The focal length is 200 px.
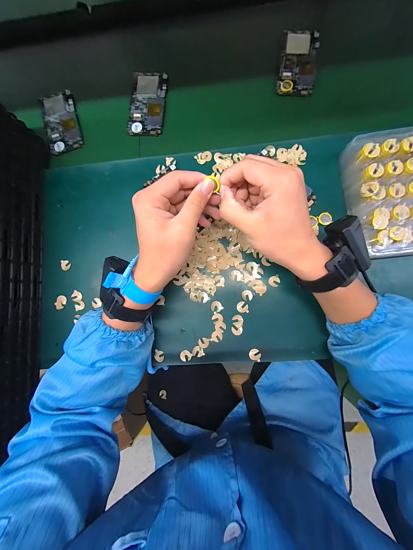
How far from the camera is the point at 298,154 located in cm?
31.9

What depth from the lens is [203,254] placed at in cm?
32.0

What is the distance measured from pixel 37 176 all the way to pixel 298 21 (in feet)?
2.254

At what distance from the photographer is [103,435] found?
0.865 feet

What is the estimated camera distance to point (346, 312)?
237 mm

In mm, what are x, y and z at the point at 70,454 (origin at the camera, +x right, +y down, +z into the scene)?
(-152, 202, 220)

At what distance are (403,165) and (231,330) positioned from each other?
33.0 cm

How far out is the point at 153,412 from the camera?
0.449m

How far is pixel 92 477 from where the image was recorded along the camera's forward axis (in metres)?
0.228

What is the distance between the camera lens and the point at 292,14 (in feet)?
1.513

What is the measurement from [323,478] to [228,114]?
33.79 inches

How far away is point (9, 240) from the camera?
0.940 ft

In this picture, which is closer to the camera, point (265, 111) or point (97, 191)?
point (97, 191)

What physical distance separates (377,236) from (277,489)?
34.8cm

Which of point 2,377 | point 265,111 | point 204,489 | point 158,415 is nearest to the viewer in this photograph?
point 204,489

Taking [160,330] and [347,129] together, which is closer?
[160,330]

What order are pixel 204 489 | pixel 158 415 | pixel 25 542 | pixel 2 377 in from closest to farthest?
pixel 25 542
pixel 204 489
pixel 2 377
pixel 158 415

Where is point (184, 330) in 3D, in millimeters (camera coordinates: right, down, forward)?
(-36, 90, 318)

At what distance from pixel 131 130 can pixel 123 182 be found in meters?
0.098

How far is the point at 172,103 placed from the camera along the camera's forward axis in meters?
0.525

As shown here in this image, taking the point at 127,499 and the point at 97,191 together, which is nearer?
the point at 127,499

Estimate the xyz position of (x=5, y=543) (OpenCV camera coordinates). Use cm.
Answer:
(-16.1, 21.5, 15.7)

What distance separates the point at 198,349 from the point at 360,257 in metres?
0.256
